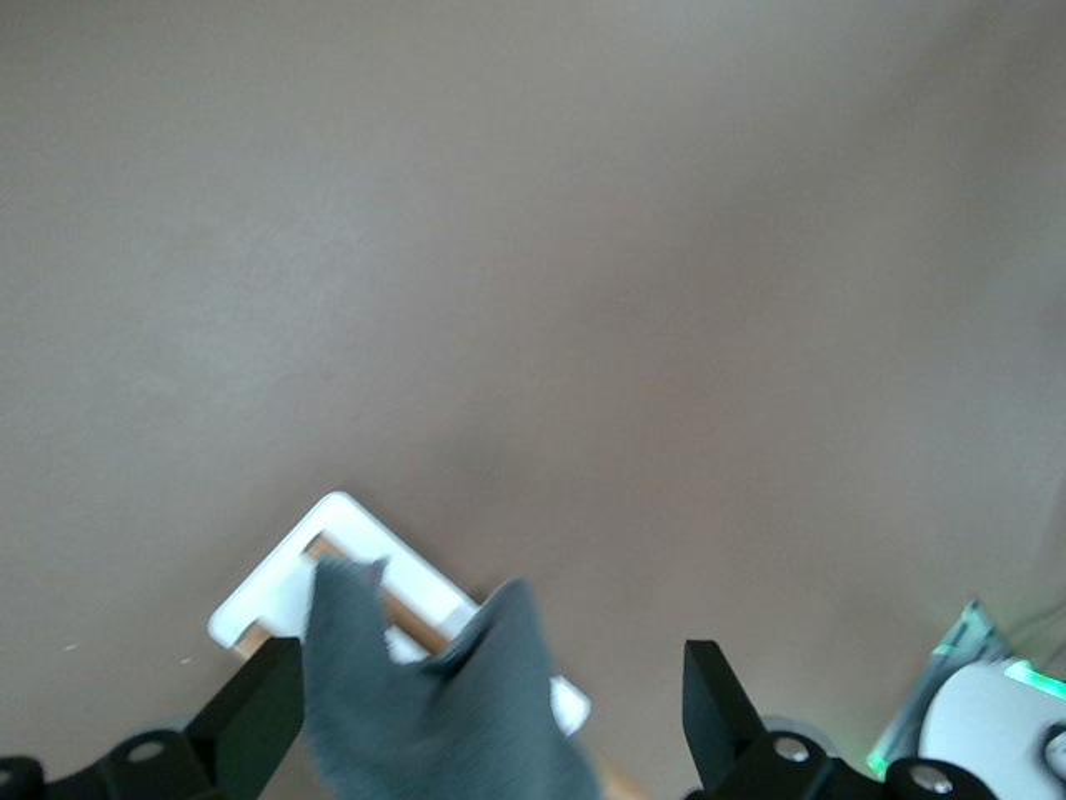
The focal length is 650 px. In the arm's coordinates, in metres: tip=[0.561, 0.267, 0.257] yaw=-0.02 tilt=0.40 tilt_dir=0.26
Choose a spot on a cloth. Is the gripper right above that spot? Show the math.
Cloth: pixel (450, 725)
Going straight down, the gripper lands at: (370, 517)
Offset right in the image ≈ 0.014 m
Offset up in the image ≈ -0.070 m
Image right, in the arm's axes = (cos(yaw), sin(yaw)) = (cos(-0.02), sin(-0.02)) = (1.000, -0.020)
Image up, in the arm's axes = (-sin(yaw), cos(yaw)) = (0.020, 1.000)
Move = offset right * image right + offset up * image up = 0.014 * (1.000, -0.020) + (-0.070) * (0.020, 1.000) = (0.013, -0.070) m
New position = tip + move = (0.561, 0.267) + (0.013, -0.070) = (0.574, 0.197) m
Length of the move = sqrt(0.013^2 + (-0.070)^2) = 0.071 m
Lined up (within 0.02 m)? 0.071 >= 0.02, so no
